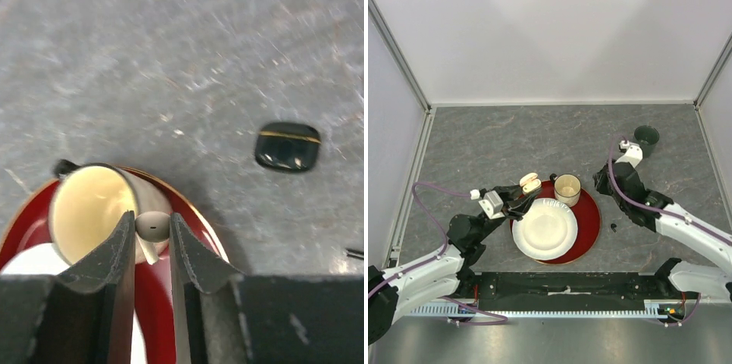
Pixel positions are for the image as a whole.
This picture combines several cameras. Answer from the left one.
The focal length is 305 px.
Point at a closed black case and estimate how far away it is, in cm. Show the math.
Pixel: (287, 146)
Endpoints: (256, 141), (318, 151)
Apparent size = √((318 − 256)² + (151 − 141)²) = 63 px
Actual size ≈ 5.1 cm
Distance from the camera = focal length × actual size ÷ apparent size = 305 × 5.1 ÷ 63 = 24.7 cm
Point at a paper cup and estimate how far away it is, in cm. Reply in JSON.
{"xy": [93, 211], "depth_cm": 30.0}
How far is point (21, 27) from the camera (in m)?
0.46
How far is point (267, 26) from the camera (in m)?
0.31
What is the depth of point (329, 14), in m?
0.28
